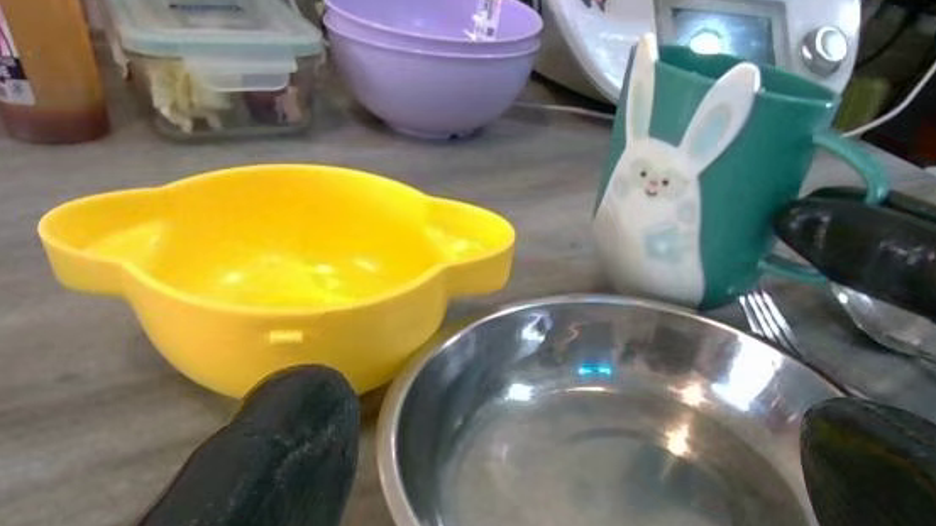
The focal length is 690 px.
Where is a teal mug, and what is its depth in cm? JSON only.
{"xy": [718, 134], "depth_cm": 22.9}
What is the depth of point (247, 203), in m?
0.247
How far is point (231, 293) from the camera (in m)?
0.246
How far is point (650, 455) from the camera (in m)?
0.232
